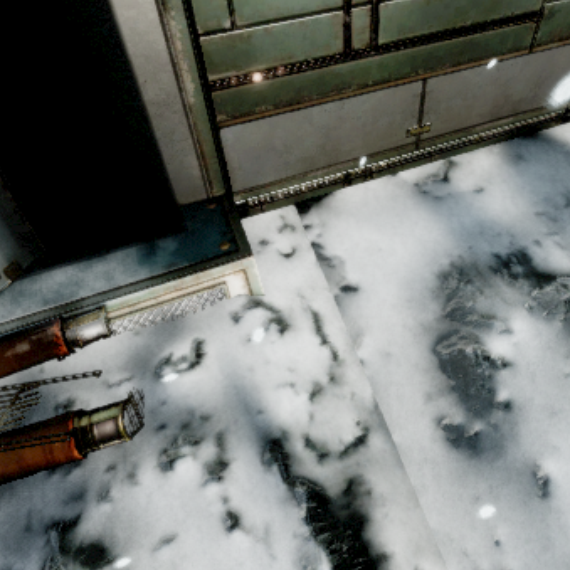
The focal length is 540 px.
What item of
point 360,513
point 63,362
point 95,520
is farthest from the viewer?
point 63,362

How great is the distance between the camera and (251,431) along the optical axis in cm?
379

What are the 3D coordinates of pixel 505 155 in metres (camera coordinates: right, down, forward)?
(2.28, -1.34, 5.18)

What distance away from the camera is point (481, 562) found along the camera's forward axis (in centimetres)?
371

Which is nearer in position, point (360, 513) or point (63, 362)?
point (360, 513)

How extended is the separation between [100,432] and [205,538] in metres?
0.94

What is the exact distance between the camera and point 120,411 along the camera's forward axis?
3.74 metres

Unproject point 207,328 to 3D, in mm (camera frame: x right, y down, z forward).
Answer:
(-562, 295, 4360)

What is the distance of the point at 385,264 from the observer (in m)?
4.64

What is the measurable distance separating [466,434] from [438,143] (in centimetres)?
265

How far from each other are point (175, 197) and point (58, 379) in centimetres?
162

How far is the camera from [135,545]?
338cm

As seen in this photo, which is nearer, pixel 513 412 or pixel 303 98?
pixel 513 412

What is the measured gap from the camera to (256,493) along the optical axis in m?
3.47

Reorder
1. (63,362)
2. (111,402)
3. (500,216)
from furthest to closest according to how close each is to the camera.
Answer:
(500,216) > (63,362) > (111,402)

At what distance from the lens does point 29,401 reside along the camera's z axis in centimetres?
395

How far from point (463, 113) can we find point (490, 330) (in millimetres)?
2111

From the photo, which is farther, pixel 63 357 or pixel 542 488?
pixel 63 357

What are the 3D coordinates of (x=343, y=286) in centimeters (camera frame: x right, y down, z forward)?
(52, -1, 462)

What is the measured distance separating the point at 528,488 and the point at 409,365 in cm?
114

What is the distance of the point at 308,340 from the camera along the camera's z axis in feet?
14.2

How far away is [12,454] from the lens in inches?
146

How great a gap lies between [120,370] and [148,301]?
0.53m
